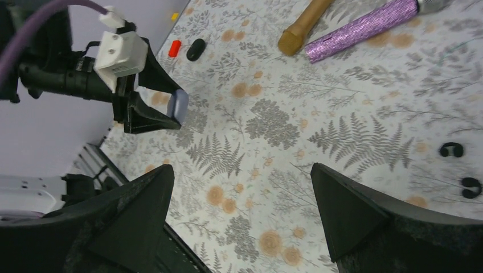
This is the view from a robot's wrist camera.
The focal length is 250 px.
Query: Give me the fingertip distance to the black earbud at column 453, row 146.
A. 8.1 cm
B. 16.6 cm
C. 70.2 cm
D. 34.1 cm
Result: D. 34.1 cm
